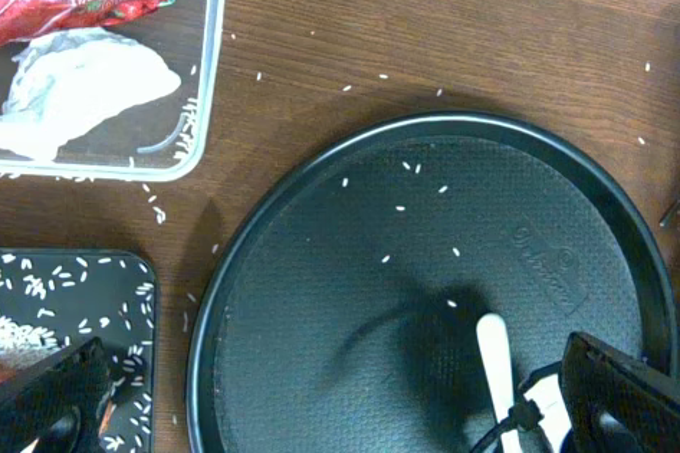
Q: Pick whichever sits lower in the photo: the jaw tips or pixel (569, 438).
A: Pixel (569, 438)
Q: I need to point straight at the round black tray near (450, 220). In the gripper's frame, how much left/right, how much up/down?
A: 0.081 m right and 0.094 m down
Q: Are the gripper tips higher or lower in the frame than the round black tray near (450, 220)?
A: Lower
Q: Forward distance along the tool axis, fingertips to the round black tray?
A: Approx. 0.227 m
